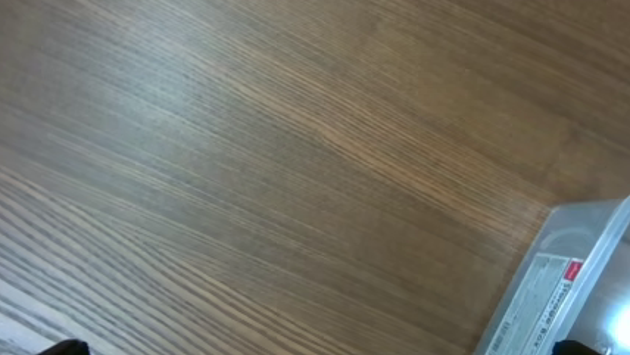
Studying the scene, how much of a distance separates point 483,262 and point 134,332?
0.256 m

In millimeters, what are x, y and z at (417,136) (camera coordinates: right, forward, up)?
(74, 348, 30)

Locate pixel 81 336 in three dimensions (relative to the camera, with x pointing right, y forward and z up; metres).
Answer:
(-0.166, 0.337, -0.113)

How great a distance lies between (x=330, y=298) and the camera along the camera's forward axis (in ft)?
1.121

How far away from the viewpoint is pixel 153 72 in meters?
0.345

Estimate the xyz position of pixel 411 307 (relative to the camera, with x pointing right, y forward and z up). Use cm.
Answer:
(7.0, 34.3, -9.4)

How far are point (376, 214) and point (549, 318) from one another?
132 millimetres

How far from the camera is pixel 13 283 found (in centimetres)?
33.7

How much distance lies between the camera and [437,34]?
0.351 meters

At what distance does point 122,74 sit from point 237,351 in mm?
214

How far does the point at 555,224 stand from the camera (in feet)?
1.138

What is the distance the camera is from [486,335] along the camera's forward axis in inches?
13.35

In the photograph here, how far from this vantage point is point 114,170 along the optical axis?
342 mm

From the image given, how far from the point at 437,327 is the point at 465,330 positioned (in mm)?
21

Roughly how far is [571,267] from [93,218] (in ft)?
1.044

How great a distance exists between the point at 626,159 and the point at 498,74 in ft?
0.381

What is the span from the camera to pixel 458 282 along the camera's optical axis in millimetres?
344

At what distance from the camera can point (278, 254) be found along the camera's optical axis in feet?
1.123
